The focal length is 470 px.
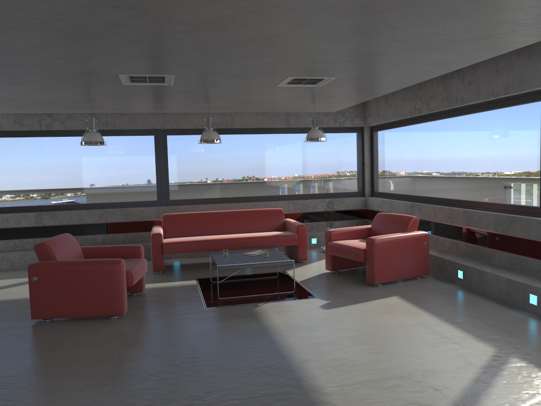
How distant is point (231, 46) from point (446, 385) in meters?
3.10

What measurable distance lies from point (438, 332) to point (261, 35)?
321 centimetres

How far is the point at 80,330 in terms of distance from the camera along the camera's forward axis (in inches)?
194

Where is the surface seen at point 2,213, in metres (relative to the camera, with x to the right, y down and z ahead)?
(-4.86, 0.20, 8.51)

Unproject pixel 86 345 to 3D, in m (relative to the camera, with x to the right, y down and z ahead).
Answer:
(-1.76, 1.37, 4.50)

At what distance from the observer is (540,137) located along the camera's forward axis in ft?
18.3

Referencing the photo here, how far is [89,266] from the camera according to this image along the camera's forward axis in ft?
17.1

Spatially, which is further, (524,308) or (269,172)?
(269,172)

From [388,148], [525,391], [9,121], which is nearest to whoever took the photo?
[525,391]

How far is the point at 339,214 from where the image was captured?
389 inches

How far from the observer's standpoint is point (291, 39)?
12.0ft

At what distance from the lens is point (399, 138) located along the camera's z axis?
29.1 ft

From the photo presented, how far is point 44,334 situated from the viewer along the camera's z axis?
15.9 ft

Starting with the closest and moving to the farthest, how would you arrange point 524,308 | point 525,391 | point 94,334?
point 525,391 < point 94,334 < point 524,308

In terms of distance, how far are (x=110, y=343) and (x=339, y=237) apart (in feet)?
12.5

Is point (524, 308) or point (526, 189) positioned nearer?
point (524, 308)

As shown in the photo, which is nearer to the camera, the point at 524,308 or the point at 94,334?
the point at 94,334

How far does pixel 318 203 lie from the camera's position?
977cm

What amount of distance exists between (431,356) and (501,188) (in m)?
3.20

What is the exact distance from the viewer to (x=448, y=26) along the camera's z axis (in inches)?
135

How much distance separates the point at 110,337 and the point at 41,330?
0.87 meters

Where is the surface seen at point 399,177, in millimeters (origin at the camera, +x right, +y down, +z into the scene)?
(2458, -480, 8953)

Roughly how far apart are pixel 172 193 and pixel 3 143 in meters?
3.13
